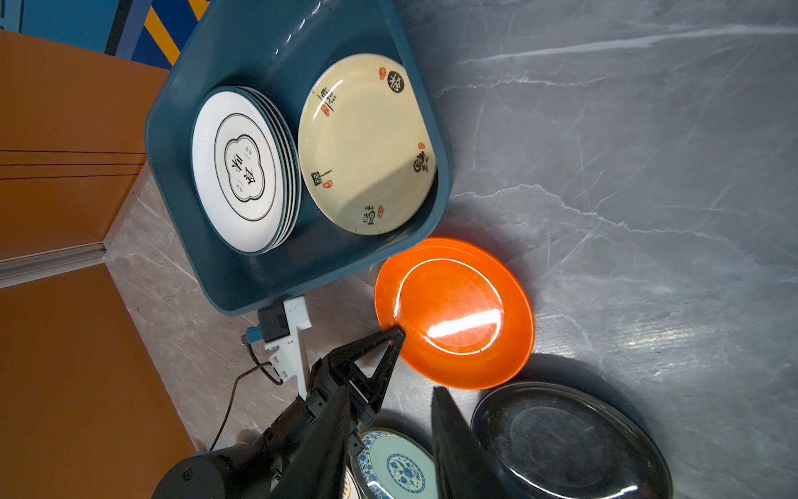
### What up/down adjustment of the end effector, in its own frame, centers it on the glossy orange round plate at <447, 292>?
down: 7.6 cm

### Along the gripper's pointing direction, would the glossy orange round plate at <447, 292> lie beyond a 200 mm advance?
no

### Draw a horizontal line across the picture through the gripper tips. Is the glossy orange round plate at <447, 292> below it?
no

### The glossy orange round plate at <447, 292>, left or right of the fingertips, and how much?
right: 5.9 cm

